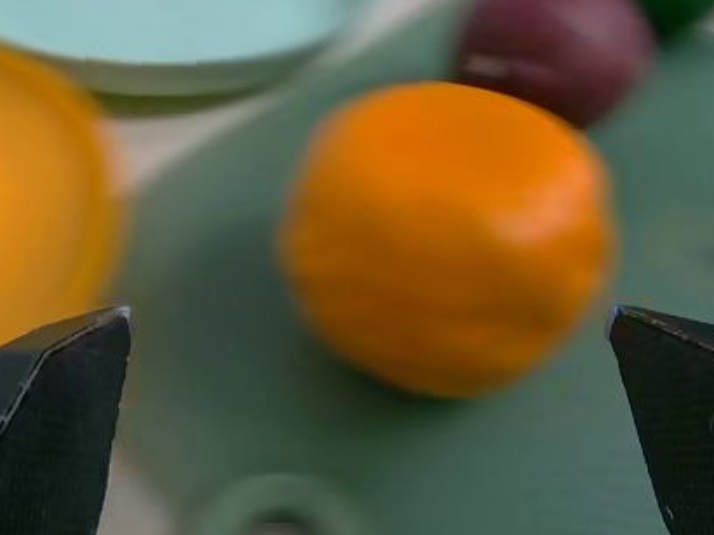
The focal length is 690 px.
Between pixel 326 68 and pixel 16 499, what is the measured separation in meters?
0.237

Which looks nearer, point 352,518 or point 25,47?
point 352,518

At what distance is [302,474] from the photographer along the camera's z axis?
0.498 feet

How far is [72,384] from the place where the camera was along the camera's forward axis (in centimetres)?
7.8

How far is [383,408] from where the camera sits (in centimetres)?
16.7

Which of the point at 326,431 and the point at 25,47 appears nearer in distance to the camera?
the point at 326,431

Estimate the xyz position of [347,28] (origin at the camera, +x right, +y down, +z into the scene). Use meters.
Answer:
(-0.004, -0.095, 0.274)

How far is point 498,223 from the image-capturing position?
0.451 ft

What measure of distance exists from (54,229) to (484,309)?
0.120m

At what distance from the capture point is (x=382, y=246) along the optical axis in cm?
13.8

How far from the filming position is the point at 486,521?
0.150 metres

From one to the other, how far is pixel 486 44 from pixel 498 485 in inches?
5.25

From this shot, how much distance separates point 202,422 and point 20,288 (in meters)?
0.062

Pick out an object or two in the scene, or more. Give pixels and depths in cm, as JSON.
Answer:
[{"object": "purple-red ball", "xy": [559, 39], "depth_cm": 20.9}, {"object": "orange ball", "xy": [450, 234], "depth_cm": 13.6}]

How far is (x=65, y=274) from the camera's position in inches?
6.83

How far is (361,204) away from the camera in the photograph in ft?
0.458

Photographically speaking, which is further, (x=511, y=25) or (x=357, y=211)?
(x=511, y=25)

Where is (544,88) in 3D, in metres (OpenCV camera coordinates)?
(0.057, -0.055, 0.214)
